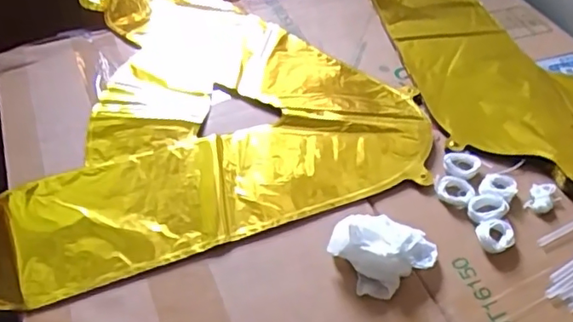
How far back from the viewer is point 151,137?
48.6cm

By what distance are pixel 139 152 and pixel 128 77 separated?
0.324 feet

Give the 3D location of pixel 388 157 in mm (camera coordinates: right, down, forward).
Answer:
(86, -3, 481)

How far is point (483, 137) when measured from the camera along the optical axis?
1.628ft

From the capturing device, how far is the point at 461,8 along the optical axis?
25.70 inches

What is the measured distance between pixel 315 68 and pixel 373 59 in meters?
0.063

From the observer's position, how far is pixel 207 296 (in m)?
0.388

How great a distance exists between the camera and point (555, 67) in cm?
59.3

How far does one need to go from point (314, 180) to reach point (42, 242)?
0.203 metres

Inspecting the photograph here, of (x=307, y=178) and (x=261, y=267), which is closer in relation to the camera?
(x=261, y=267)

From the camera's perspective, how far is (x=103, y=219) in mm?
432

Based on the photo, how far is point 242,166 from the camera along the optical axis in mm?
464

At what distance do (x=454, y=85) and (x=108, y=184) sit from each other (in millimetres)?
324

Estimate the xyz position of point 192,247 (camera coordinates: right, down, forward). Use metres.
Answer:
(-0.066, 0.061, 0.410)

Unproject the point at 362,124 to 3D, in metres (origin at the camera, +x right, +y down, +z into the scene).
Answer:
(0.066, -0.032, 0.501)

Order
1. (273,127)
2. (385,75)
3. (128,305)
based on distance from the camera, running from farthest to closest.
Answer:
(385,75) → (273,127) → (128,305)

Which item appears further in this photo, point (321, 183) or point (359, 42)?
point (359, 42)

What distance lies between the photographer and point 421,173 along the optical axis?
0.462m

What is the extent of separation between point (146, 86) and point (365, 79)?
0.204 meters

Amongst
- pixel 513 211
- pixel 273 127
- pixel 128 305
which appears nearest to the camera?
pixel 128 305

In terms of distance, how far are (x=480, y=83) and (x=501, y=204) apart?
14.8 cm

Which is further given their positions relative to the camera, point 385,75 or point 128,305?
point 385,75

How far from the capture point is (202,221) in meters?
0.426
